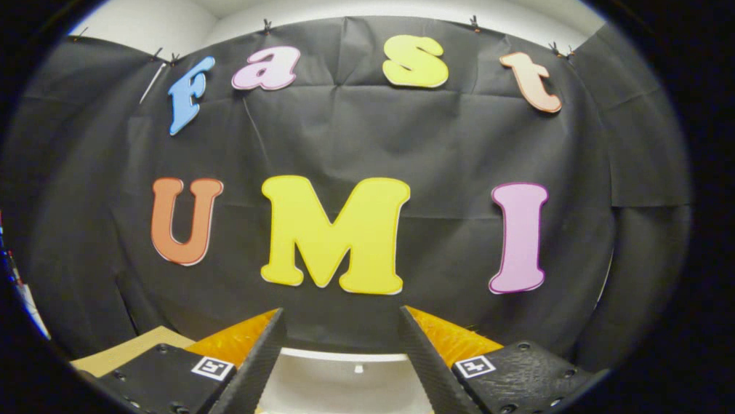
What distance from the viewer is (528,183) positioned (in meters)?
0.473

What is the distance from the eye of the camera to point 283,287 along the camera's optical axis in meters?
0.508

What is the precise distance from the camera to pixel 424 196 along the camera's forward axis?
514 millimetres

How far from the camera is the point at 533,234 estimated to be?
0.456 metres

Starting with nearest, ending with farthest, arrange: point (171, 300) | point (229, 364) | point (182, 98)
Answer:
point (229, 364) < point (171, 300) < point (182, 98)

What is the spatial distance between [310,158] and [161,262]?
615 mm

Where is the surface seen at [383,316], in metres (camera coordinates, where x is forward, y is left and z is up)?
(0.501, -0.045, -0.296)

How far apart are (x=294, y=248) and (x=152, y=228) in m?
0.526

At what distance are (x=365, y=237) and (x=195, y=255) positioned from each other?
47.8 centimetres

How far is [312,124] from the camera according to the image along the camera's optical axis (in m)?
0.533

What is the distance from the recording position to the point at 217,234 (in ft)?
1.688

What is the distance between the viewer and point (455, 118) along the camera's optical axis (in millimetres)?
528

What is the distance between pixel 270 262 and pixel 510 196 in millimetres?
606

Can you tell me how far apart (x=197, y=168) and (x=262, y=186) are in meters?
0.246

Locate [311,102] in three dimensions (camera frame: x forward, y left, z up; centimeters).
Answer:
(53.9, 14.0, 31.3)

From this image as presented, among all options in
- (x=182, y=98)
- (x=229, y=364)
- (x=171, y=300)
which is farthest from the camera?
(x=182, y=98)

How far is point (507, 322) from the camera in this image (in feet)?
1.522

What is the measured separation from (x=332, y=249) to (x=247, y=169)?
313 millimetres

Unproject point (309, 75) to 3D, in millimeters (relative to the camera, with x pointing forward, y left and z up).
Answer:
(550, 155, 430)

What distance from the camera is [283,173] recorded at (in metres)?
0.524

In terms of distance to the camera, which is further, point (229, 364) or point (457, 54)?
point (457, 54)

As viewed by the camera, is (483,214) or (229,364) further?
(483,214)
